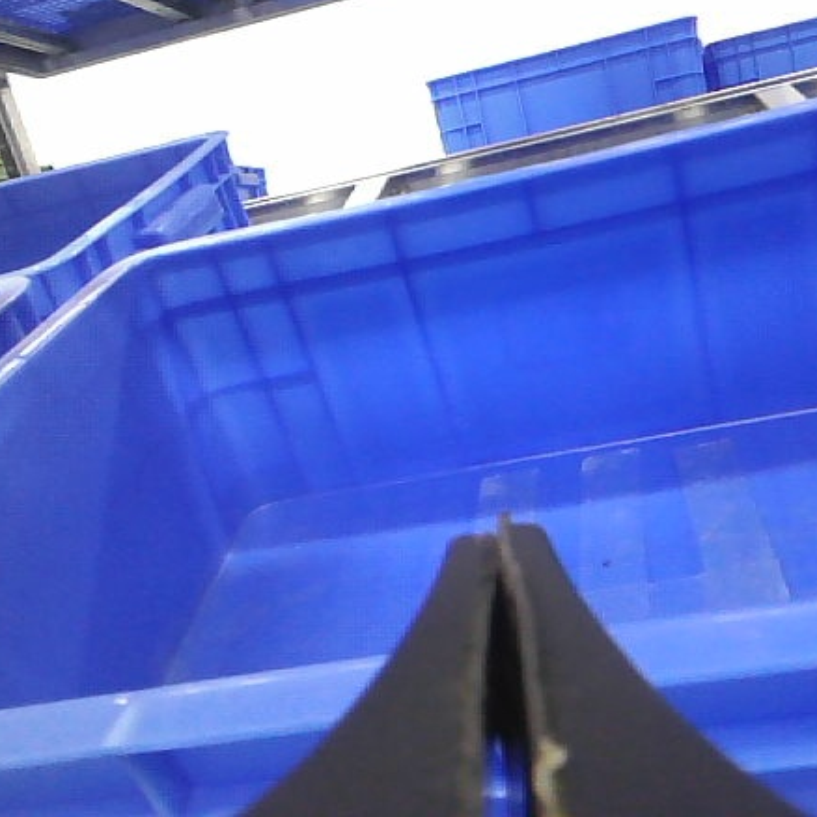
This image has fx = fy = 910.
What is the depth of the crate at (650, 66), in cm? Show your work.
Physical span ≈ 37.4 cm
Edge pixels: (437, 119), (699, 54)
Span in the image = √((699 − 437)² + (119 − 54)²) = 270 px
Depth = focal length × physical span ÷ span in the image = 910 × 37.4 ÷ 270 = 126.1 cm
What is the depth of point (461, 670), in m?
0.081
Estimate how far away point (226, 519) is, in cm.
49.0
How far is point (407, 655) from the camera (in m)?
0.084
